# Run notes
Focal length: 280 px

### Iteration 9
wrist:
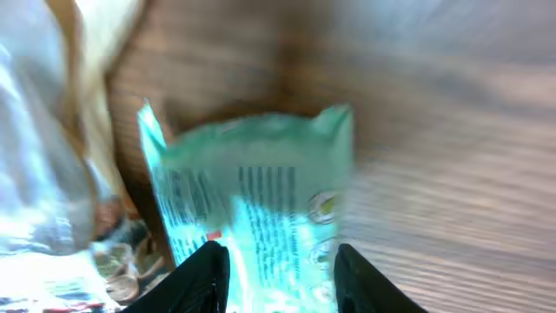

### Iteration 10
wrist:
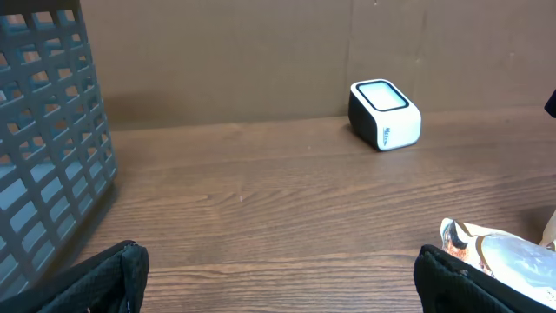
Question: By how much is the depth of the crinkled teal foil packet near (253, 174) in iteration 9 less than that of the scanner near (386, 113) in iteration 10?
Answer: 0.372 m

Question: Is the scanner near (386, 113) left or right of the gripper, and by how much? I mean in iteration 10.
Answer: right 0.177 m

